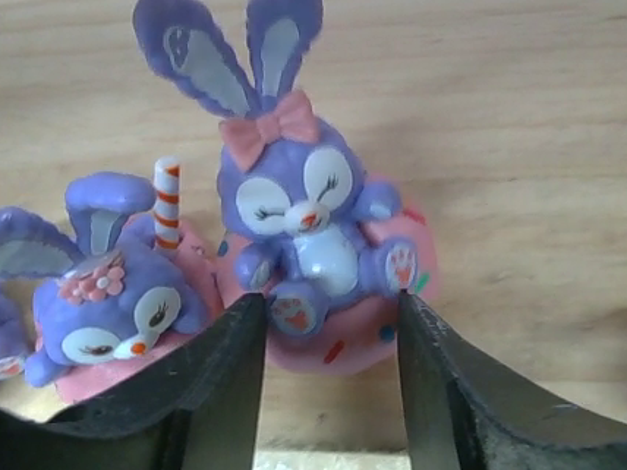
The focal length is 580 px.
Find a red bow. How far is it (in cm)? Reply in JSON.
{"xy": [292, 122], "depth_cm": 13.1}
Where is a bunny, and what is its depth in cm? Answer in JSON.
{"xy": [296, 191], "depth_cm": 13.3}
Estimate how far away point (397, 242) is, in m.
0.14
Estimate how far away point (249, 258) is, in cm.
14.2
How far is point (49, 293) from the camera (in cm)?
13.7
